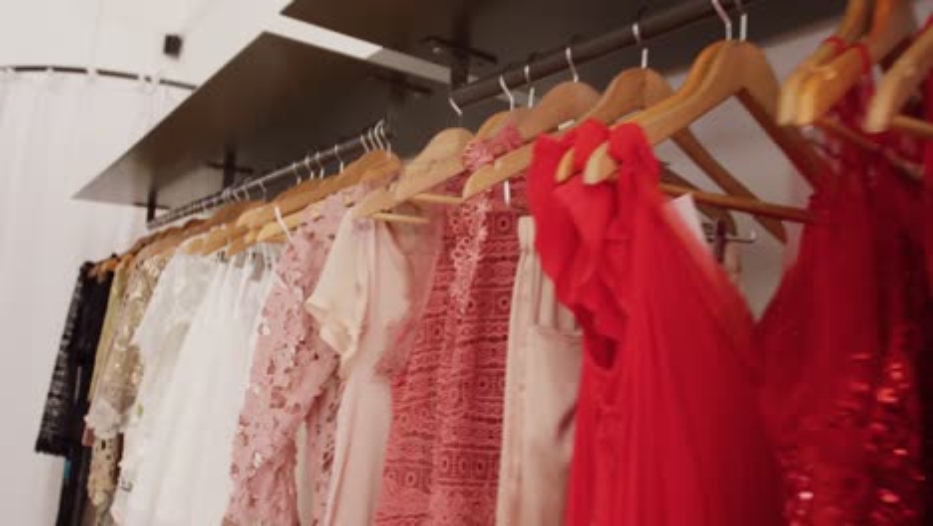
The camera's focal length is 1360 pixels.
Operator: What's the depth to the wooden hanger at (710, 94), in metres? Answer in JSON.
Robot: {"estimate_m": 2.10}
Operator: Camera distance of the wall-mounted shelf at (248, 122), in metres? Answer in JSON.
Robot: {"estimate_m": 3.45}
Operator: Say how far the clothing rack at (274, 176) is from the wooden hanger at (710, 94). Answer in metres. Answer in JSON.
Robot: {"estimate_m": 1.47}
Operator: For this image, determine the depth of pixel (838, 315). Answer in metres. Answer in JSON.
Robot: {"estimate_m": 1.91}
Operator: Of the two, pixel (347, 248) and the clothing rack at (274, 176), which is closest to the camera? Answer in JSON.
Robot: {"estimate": "pixel (347, 248)"}
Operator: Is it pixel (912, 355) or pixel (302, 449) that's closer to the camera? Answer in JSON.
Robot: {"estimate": "pixel (912, 355)"}
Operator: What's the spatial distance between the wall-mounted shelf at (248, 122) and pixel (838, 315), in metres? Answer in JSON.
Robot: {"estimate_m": 1.92}
